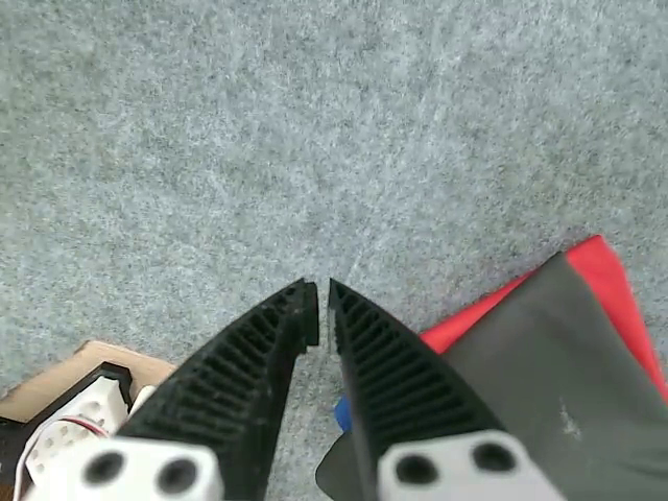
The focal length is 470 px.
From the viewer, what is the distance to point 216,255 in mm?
233

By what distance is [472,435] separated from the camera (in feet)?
0.26

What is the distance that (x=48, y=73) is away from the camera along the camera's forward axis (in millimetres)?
203

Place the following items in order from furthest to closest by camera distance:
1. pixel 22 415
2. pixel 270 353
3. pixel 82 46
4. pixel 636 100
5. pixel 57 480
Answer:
1. pixel 22 415
2. pixel 636 100
3. pixel 82 46
4. pixel 270 353
5. pixel 57 480

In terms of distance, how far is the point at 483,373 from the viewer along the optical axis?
0.23m

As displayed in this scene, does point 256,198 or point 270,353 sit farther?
point 256,198

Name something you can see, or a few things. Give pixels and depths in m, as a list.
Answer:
- red shirt [597, 256]: 0.235 m
- blue scrap [339, 414]: 0.255 m

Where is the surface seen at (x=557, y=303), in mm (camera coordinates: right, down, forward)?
(106, 27, 219)

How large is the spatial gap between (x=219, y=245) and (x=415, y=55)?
127 mm

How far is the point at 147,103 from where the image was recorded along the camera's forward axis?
0.688ft

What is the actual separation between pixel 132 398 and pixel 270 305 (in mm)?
177

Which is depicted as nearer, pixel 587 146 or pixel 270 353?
pixel 270 353

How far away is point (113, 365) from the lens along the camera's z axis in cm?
24.9

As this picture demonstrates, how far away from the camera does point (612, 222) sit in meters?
0.24

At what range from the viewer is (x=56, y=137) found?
0.694 feet

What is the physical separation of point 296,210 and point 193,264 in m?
0.06

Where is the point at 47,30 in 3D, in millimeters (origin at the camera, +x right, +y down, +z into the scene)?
(-118, -89, 198)

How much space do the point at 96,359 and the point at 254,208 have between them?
11.7 centimetres
